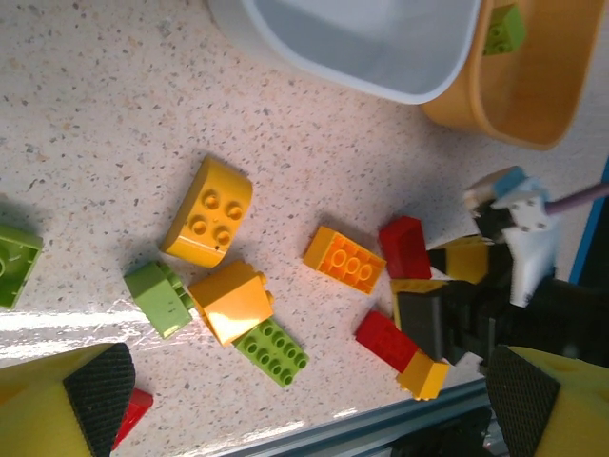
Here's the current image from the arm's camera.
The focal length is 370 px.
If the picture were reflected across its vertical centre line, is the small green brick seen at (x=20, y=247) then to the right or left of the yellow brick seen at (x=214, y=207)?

right

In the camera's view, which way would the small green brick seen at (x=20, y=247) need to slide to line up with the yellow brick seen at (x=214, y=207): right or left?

right

